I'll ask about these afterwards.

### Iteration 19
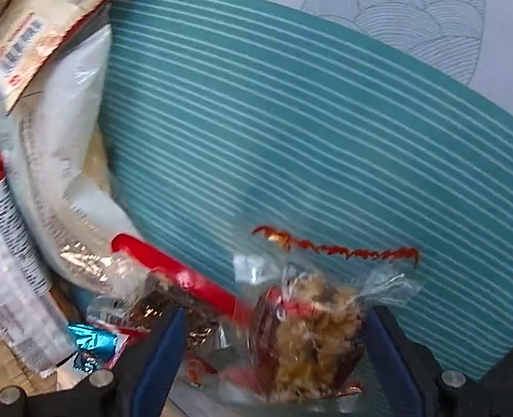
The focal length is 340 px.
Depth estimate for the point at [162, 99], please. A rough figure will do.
13 cm.

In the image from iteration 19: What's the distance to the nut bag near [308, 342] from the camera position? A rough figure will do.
12 cm.


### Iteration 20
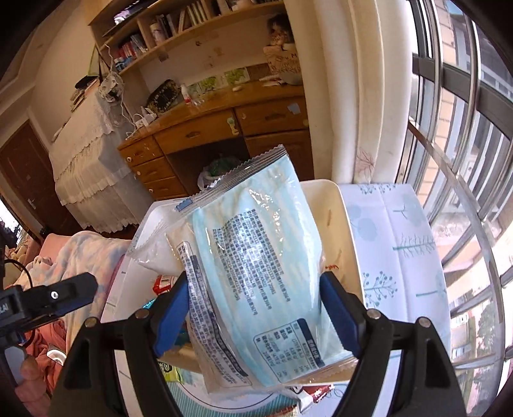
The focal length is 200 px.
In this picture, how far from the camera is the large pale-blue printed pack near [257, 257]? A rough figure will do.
11 cm.


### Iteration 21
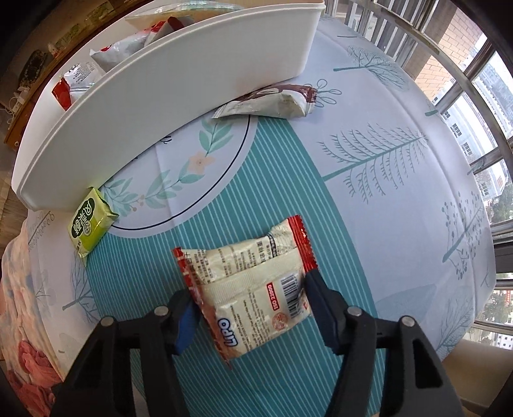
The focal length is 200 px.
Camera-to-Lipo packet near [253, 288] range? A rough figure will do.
10 cm.


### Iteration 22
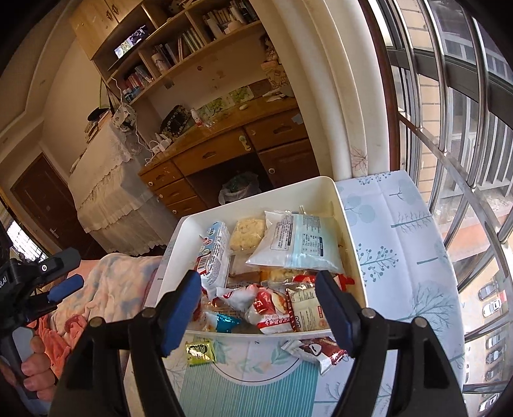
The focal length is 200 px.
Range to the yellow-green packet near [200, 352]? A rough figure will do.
26 cm.

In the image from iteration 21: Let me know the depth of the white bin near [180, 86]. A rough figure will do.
10 cm.

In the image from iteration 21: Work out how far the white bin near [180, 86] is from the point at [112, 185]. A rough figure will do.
10 cm.

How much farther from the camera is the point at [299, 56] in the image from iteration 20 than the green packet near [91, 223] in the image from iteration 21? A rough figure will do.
13 cm.

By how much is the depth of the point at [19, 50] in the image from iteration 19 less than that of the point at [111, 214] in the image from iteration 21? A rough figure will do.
2 cm.

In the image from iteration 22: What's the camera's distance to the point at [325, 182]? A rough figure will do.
32 cm.

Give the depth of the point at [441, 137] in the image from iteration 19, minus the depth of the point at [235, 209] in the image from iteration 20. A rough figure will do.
-3 cm.

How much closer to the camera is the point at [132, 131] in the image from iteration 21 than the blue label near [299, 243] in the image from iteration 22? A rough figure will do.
16 cm.

